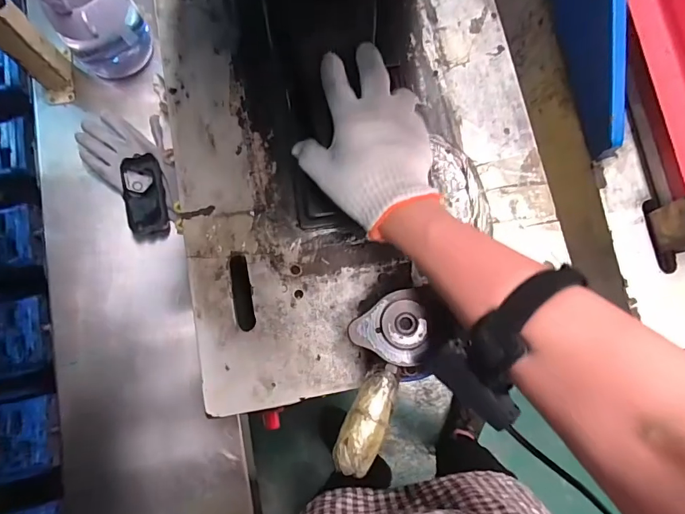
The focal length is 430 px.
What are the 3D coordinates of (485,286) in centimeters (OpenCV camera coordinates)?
(9.6, 2.0, 29.1)

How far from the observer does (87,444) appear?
0.56 meters

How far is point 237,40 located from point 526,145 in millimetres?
350

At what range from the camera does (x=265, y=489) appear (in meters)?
1.16

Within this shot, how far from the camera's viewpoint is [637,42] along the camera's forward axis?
18.50 inches

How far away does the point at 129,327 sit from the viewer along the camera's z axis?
1.929 ft

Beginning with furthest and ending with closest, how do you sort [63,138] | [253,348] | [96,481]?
[63,138], [96,481], [253,348]

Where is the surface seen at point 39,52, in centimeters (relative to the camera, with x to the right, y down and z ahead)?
(-40.1, -27.1, 57.5)

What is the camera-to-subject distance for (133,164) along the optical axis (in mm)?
608

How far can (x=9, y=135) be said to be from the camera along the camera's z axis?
0.66 meters

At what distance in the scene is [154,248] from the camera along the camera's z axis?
1.981ft

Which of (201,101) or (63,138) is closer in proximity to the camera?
(201,101)

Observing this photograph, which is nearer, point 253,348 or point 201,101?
point 253,348

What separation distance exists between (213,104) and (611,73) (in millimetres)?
419

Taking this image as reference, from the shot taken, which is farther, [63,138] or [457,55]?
[63,138]

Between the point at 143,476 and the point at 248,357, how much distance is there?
272mm

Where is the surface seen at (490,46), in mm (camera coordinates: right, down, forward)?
(174, -247, 510)

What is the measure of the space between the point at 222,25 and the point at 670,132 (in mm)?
503

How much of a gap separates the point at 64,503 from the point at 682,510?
644mm

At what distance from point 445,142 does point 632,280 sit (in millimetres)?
246

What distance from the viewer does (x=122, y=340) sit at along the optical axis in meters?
0.59

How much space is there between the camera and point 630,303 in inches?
17.98

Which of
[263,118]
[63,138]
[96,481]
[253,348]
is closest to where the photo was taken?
[253,348]
